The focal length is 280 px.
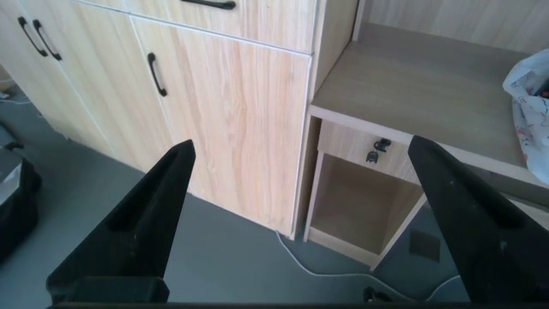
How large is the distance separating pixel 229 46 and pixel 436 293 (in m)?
1.06

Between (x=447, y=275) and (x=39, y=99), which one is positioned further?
(x=39, y=99)

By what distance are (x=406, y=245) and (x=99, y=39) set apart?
1.24 metres

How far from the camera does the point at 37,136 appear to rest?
1568 mm

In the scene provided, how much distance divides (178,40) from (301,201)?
57.5 cm

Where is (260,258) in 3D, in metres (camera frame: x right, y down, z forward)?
(-0.057, 0.378, 1.077)

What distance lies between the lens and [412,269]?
104.6 centimetres

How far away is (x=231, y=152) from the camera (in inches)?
32.89

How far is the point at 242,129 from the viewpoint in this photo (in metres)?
0.74

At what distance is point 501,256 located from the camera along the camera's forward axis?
7.5 centimetres

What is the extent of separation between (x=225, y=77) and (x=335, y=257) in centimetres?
79.3

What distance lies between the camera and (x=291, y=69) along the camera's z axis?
54.9cm

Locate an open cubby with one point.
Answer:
[360, 197]

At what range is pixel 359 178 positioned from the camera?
1.15 metres

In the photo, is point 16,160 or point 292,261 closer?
point 292,261

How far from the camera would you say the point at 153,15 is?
1.995 ft

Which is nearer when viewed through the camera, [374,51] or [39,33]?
[374,51]

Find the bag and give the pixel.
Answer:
(531, 94)

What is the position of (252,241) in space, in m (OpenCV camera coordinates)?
(-0.090, 0.324, 1.119)
